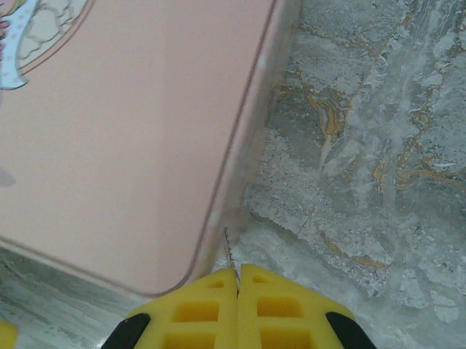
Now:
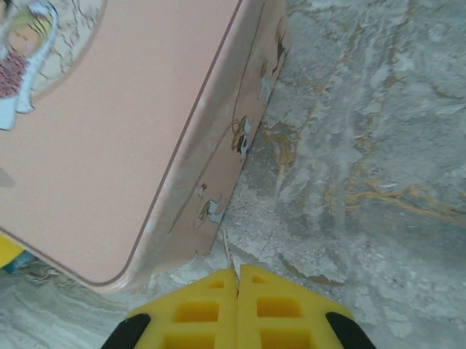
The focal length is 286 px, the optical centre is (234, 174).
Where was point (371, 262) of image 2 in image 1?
[421, 244]
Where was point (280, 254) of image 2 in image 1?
[322, 232]
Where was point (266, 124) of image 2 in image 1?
[312, 88]
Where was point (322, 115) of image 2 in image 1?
[377, 83]
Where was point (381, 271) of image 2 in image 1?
[430, 254]
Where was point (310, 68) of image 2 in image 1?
[366, 29]
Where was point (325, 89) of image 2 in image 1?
[381, 54]
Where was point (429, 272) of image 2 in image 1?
out of view
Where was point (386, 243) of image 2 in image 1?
[438, 226]
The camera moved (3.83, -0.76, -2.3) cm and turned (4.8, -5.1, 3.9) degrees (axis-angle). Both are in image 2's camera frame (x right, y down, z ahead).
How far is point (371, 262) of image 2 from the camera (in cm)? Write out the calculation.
In image 1: (421, 244)
Lens distortion: small
Without the rotation = (421, 244) rotated by (-4.8, 5.1, -3.9) degrees = (471, 261)
Parallax in x = 471 - 371 = 100 px
Pixels from centre = 471 - 234 = 237 px
Depth = (focal length × move right - pixels from centre × move ahead) / parallax = (286 × 3.83 - 237 × (-2.3)) / 100 = (1095.38 - (-545.1)) / 100 = 1640.48 / 100 = 16.4 cm
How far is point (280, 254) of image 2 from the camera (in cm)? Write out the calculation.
In image 1: (322, 232)
Lens distortion: small
Without the rotation = (322, 232) rotated by (-4.8, 5.1, -3.9) degrees = (358, 252)
Parallax in x = 358 - 280 = 78 px
Pixels from centre = 358 - 234 = 124 px
Depth = (focal length × move right - pixels from centre × move ahead) / parallax = (286 × 3.83 - 124 × (-2.3)) / 78 = (1095.38 - (-285.2)) / 78 = 1380.58 / 78 = 17.7 cm
